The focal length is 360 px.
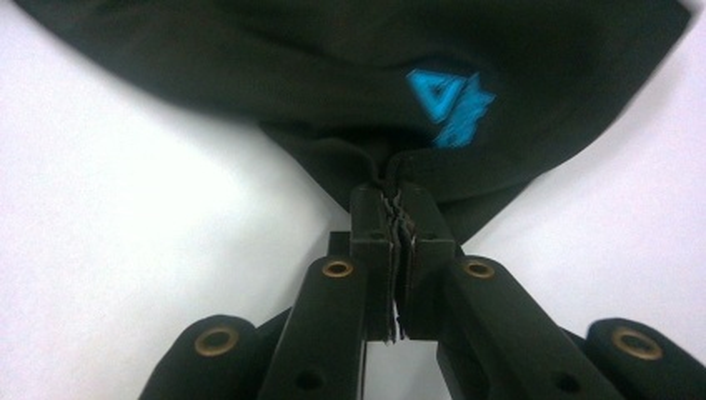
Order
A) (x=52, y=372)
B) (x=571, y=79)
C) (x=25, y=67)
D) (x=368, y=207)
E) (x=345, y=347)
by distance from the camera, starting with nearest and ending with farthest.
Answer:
(x=345, y=347)
(x=368, y=207)
(x=52, y=372)
(x=571, y=79)
(x=25, y=67)

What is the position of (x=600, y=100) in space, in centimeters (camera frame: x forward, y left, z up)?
(13.7, -9.4, 3.8)

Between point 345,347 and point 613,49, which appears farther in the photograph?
point 613,49

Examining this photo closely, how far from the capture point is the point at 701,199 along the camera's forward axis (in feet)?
0.420

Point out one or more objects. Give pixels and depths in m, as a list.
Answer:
- blue triangle logo (448,107): 0.144 m

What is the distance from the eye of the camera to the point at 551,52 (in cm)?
15.3

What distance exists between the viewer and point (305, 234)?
0.427ft

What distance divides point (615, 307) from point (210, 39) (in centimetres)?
19.2

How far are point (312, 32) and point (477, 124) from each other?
0.284ft

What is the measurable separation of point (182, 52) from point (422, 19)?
11.0 centimetres

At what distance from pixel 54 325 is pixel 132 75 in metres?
0.108

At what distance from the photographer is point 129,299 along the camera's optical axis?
0.124 meters

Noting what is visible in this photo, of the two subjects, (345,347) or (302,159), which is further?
(302,159)

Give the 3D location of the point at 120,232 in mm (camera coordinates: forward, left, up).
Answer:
(134, 87, -12)

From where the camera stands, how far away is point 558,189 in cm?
13.1

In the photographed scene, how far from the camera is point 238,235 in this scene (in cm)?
13.1

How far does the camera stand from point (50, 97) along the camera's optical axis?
164mm

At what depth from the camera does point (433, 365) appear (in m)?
0.110
